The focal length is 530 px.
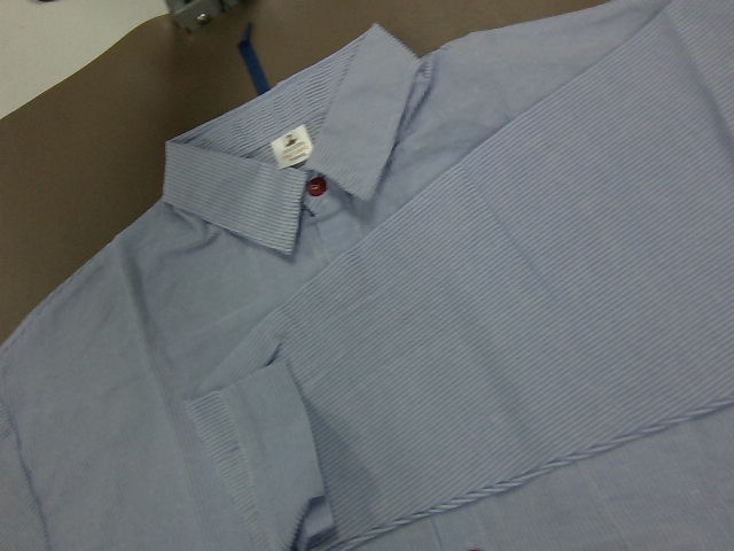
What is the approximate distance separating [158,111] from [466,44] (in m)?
0.222

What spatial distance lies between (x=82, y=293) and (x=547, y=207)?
316 mm

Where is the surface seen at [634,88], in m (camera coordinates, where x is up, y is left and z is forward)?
(0.108, -0.155, 0.308)

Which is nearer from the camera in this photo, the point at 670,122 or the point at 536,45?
the point at 670,122

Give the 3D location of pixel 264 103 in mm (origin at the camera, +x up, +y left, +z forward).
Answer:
(116, 71, 363)

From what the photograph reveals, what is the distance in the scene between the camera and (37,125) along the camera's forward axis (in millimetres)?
410

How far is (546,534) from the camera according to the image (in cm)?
27.7

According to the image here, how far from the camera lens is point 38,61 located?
16.56 inches

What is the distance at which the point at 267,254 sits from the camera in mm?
344

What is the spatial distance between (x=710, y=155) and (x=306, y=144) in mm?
237

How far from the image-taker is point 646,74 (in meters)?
0.309

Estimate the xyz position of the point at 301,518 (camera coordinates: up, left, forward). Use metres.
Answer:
(-0.139, 0.038, 0.302)

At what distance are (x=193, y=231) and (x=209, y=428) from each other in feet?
0.426

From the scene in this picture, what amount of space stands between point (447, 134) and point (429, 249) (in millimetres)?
73

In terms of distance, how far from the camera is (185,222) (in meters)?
0.361

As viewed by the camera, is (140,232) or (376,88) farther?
(140,232)

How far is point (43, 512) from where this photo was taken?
0.348 m

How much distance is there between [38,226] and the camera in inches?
15.47

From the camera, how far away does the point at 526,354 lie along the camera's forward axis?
0.297 metres

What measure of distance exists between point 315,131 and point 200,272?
4.77 inches

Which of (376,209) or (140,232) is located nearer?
(376,209)

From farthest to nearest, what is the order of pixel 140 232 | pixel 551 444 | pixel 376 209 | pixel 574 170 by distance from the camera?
1. pixel 140 232
2. pixel 376 209
3. pixel 574 170
4. pixel 551 444

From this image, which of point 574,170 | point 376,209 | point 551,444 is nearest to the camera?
point 551,444
